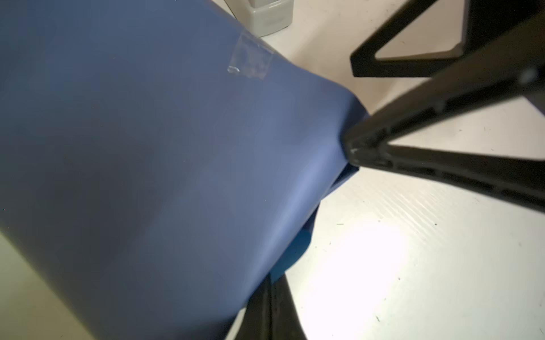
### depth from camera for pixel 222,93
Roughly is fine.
0.09 m

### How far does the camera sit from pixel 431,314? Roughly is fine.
0.14 m

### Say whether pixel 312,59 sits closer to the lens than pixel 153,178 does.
no

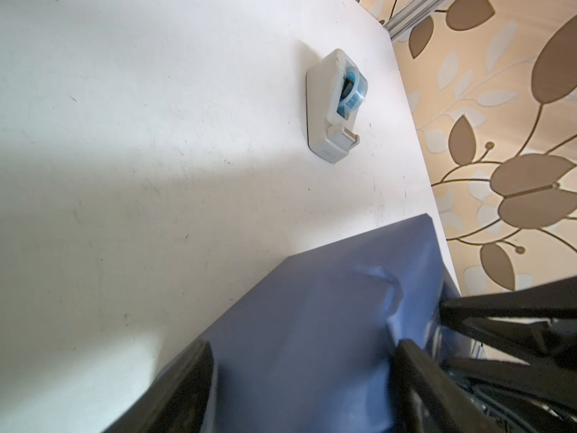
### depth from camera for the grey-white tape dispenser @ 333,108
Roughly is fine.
0.27 m

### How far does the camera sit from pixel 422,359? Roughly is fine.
0.08 m

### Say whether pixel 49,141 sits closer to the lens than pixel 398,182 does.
yes

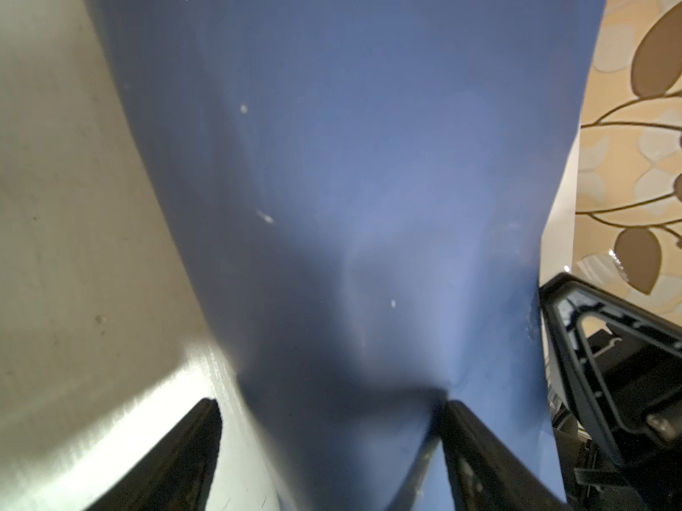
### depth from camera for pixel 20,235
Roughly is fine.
0.08 m

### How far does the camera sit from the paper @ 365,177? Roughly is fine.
0.05 m

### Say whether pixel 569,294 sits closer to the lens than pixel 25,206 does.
no

